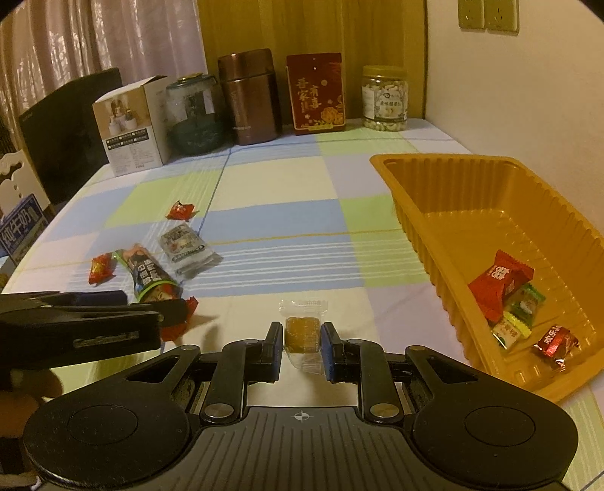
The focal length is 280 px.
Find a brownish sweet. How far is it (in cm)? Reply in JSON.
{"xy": [301, 329], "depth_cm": 13.5}
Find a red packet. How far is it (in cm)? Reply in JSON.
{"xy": [508, 273], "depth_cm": 17.9}
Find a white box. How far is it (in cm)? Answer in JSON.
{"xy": [131, 113], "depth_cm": 42.0}
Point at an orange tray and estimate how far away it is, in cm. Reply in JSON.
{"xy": [462, 208], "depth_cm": 29.6}
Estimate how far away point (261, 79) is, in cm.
44.9
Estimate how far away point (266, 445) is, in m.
0.05
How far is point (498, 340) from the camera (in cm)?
16.3
